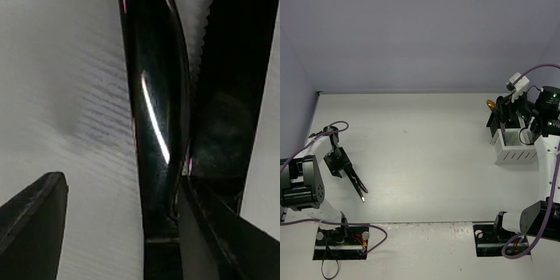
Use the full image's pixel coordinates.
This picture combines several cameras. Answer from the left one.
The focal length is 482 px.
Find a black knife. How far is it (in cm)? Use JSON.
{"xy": [253, 11], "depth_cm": 11.9}
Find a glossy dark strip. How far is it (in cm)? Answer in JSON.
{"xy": [155, 110], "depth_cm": 13.5}
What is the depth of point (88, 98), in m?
0.143
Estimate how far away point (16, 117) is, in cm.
14.9
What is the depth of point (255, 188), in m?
0.171
